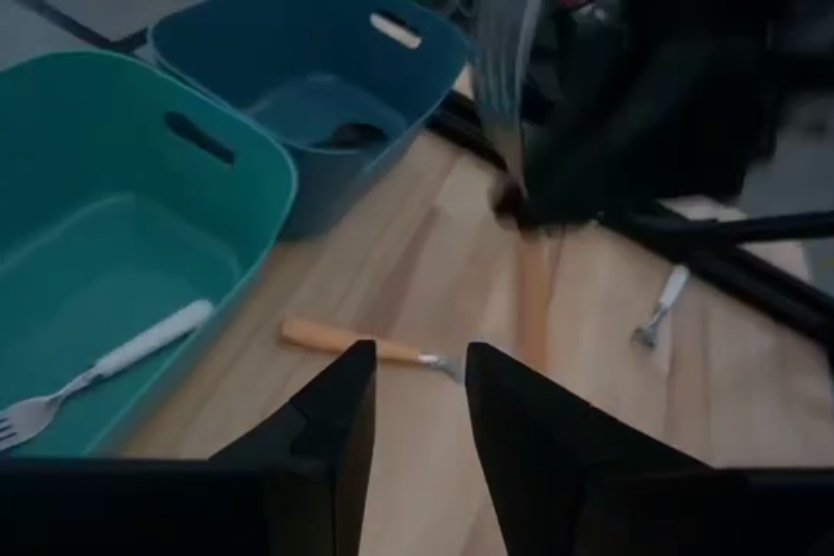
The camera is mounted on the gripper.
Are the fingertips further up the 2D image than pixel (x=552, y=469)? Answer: yes
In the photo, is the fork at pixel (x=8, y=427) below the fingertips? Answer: yes
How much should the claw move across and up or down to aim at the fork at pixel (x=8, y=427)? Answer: 23.0 centimetres left, then 12.2 centimetres down
